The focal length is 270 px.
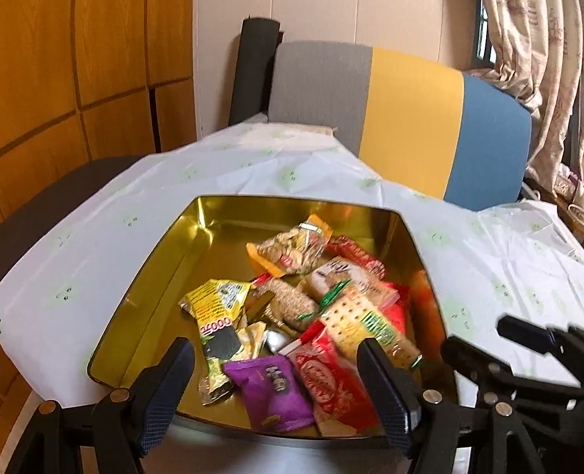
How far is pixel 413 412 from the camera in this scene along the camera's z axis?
62 mm

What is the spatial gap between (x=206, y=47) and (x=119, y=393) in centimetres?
156.2

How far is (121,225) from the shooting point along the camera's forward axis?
0.37m

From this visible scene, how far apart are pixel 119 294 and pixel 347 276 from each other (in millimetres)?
259

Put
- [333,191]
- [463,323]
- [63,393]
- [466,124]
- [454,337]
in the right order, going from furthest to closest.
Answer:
1. [466,124]
2. [333,191]
3. [463,323]
4. [63,393]
5. [454,337]

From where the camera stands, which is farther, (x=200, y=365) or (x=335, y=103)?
(x=335, y=103)

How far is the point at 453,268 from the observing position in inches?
13.33

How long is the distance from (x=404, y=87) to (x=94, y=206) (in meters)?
1.05

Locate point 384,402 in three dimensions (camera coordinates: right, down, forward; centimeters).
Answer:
(3.3, 5.5, 7.6)

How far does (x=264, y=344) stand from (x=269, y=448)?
0.09 meters

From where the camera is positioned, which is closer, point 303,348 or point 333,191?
point 303,348

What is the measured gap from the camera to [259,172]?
50.7 centimetres

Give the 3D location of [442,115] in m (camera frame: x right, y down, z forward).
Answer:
(0.581, -0.479, 0.853)

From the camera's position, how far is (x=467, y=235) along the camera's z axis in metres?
0.42

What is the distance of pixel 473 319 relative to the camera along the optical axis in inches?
10.52

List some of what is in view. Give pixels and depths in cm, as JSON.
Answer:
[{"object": "gold tin tray", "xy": [157, 280], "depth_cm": 26.1}, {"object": "yellow packet", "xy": [215, 307], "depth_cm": 22.3}, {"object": "green label", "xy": [370, 329], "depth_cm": 20.4}, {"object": "purple packet", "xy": [277, 391], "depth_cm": 16.8}, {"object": "red packet", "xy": [330, 382], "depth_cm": 17.5}]

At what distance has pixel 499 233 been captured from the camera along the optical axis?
0.45 meters

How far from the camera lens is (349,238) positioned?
0.37 m
